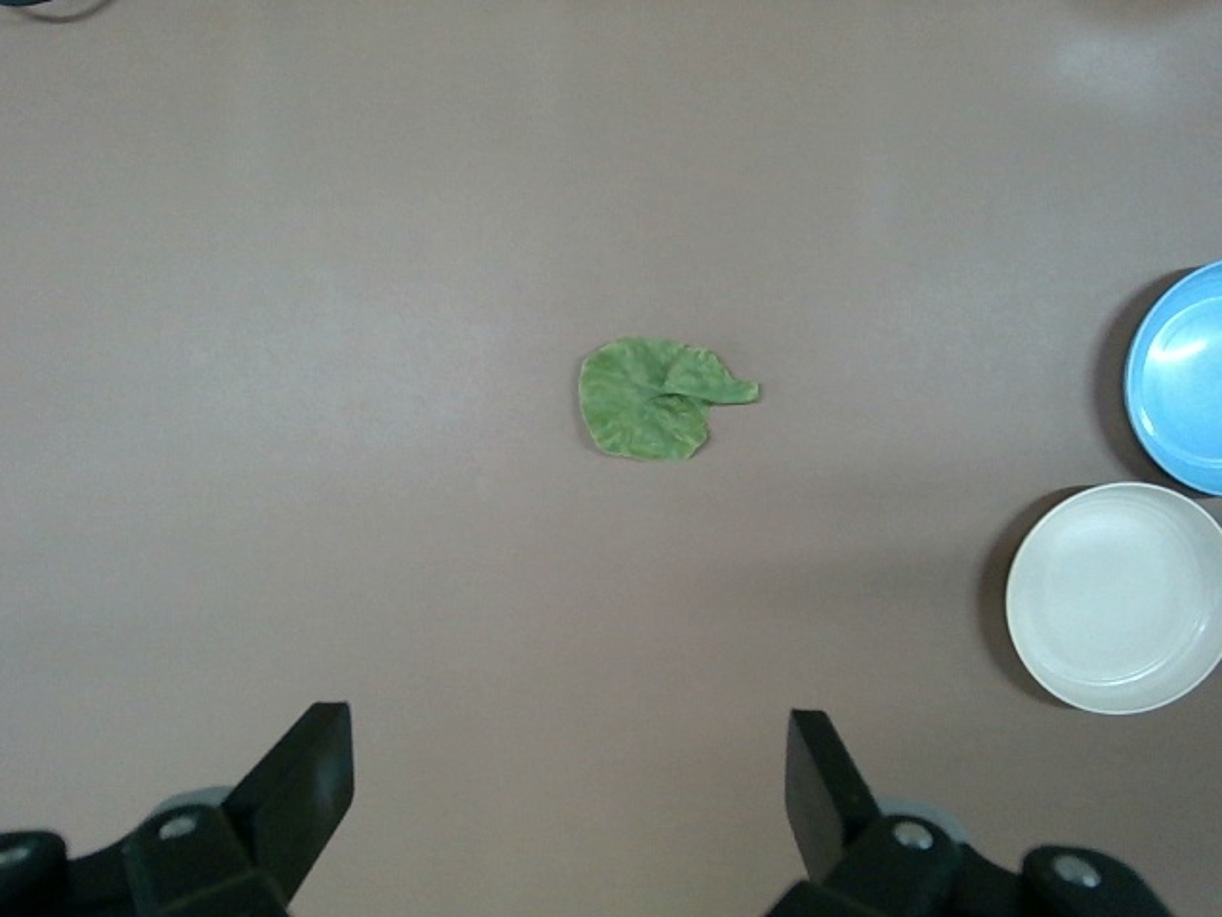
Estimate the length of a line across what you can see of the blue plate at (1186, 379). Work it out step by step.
True span ≈ 15.6 cm
Edge pixels: (1172, 287), (1172, 476)
Span in the image = 476 − 287 = 189 px
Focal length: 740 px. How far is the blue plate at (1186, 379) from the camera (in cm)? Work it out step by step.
Depth = focal length × true span / span in the image = 740 × 15.6 / 189 = 61.1 cm
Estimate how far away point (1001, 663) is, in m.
0.645
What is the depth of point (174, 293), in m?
0.618
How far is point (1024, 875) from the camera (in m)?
0.100
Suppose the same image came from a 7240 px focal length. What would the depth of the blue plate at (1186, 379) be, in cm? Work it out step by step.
Depth = focal length × true span / span in the image = 7240 × 15.6 / 189 = 597.6 cm
